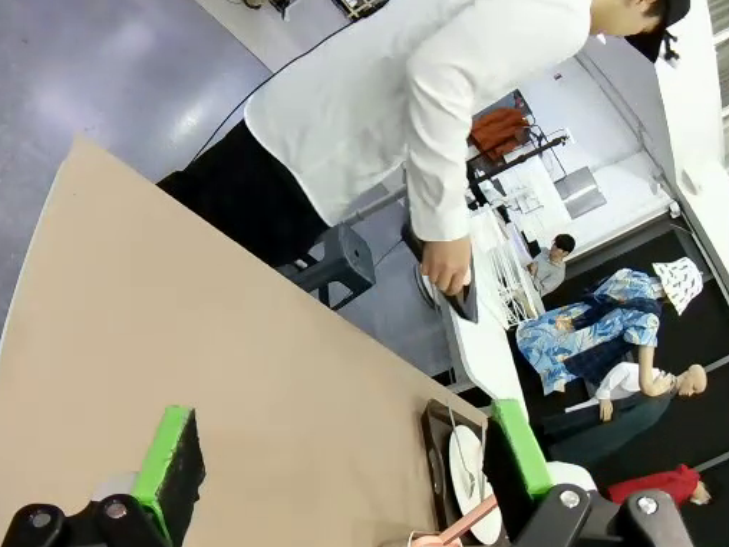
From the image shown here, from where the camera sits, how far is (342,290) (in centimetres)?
274.2

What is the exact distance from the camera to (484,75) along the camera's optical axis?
27.35 inches

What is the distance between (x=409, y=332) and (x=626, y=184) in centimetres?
280.3

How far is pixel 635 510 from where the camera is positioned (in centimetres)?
9.0

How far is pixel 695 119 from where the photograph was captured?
11.625 feet

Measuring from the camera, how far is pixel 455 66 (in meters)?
0.68

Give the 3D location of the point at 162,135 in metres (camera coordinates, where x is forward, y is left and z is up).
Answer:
(2.050, 0.852, 0.588)

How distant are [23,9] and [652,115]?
14.328 feet

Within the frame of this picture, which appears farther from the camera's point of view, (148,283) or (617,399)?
(617,399)

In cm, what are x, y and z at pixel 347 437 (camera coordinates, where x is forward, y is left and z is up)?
(70.3, 2.2, -22.8)

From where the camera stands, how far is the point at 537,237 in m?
4.37

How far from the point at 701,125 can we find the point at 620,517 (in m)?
4.63

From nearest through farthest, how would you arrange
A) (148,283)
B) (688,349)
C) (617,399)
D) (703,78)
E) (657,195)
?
(148,283), (617,399), (703,78), (688,349), (657,195)

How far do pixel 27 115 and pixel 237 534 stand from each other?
160.5 centimetres

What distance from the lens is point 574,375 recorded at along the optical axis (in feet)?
6.83

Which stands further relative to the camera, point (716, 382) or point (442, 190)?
point (716, 382)

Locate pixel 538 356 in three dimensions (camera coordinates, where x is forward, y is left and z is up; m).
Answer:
(2.108, -0.740, -0.351)

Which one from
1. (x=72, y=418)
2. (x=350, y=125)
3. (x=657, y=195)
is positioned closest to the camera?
(x=72, y=418)

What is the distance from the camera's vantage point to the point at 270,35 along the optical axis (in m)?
3.36

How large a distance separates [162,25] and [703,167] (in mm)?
4428

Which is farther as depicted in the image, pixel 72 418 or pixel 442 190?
pixel 442 190

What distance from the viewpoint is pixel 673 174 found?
4.05 meters

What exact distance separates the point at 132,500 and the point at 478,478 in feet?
3.45
